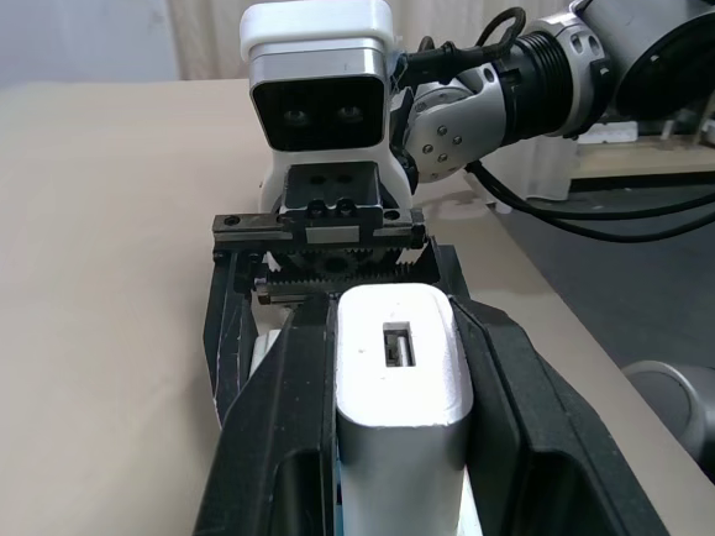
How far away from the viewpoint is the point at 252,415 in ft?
0.21

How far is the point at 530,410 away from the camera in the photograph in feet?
0.21

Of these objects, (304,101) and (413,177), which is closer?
(304,101)

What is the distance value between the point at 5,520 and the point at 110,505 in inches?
1.23

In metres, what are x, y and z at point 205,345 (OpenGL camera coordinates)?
(-0.048, -0.024, -0.153)

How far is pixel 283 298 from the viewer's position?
0.19 metres

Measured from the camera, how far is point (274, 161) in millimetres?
187

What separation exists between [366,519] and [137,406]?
13.0 cm

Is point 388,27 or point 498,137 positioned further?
point 498,137

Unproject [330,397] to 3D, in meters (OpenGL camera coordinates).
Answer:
(-0.004, -0.018, -0.066)

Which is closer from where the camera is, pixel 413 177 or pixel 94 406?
pixel 94 406

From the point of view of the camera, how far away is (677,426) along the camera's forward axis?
0.959 ft

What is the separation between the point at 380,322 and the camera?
9.0 cm

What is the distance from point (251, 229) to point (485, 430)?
0.12 meters

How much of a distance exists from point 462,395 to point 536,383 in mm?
12

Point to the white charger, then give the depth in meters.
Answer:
(398, 403), 0.075 meters

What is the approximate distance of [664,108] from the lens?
0.28 metres

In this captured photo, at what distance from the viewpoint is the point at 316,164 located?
186 mm
